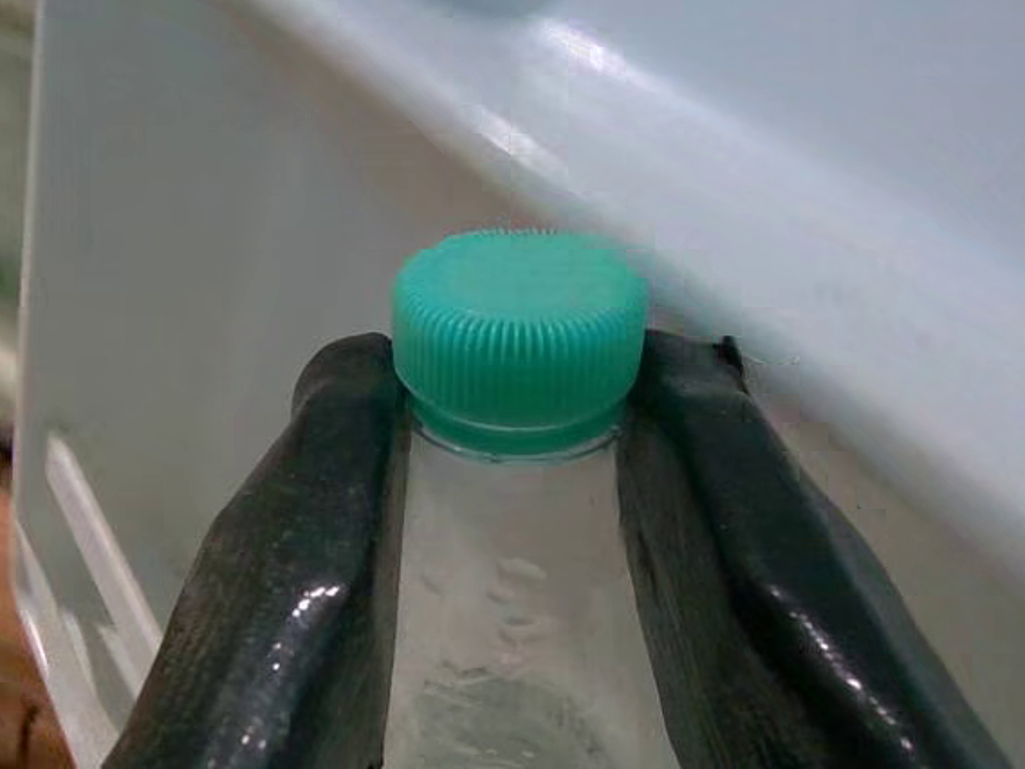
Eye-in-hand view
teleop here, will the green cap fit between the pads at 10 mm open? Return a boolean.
False
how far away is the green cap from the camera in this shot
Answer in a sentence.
The range from the camera to the green cap is 75 mm.
